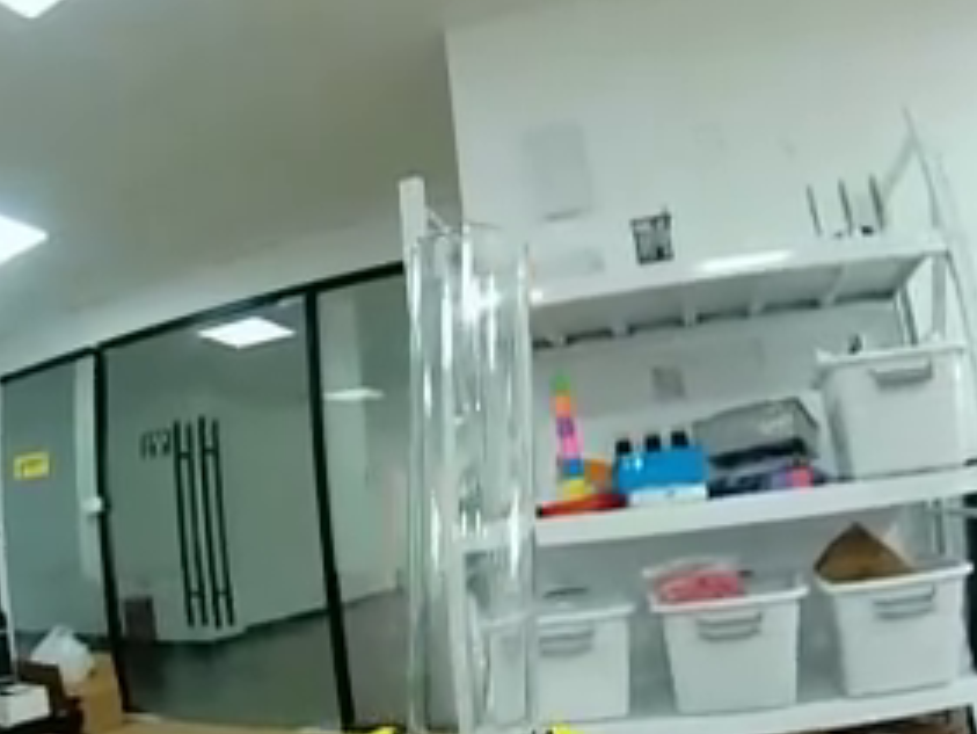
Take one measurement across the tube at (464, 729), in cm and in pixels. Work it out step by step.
Real size ~ 1.6 cm
Edges: (413, 730), (535, 729)
Size in the image = sqrt((535 - 413)**2 + (730 - 729)**2) = 122 px
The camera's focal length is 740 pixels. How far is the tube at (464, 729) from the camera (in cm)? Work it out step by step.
Distance = focal length * real size / size in the image = 740 * 1.6 / 122 = 9.7 cm
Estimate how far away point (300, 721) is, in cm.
355.4
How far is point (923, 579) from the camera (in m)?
1.178
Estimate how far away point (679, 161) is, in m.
1.846
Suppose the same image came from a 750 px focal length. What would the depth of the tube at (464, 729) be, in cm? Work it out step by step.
Distance = focal length * real size / size in the image = 750 * 1.6 / 122 = 9.8 cm
